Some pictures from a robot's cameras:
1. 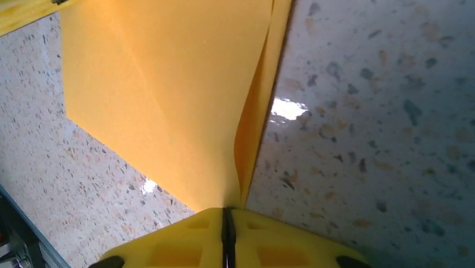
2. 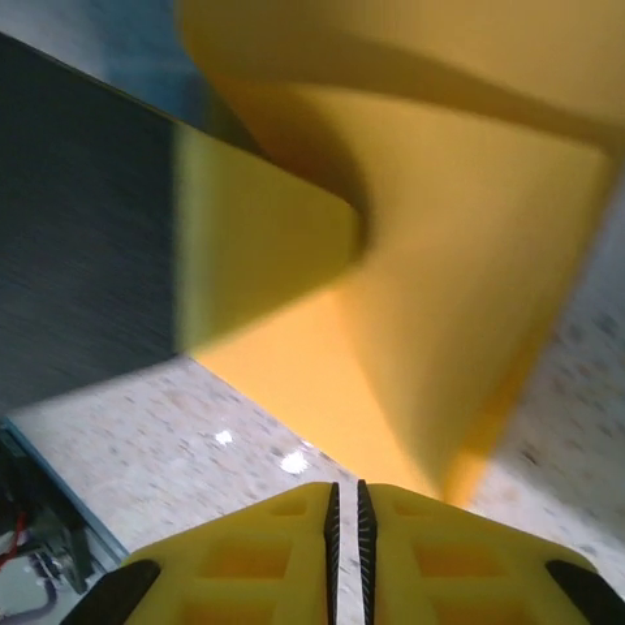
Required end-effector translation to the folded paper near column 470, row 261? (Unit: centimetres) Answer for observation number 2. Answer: right: 2.2 cm; up: 4.1 cm; forward: 1.9 cm
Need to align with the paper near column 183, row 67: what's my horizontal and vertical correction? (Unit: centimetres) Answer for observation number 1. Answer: left: 1.3 cm; up: 4.5 cm
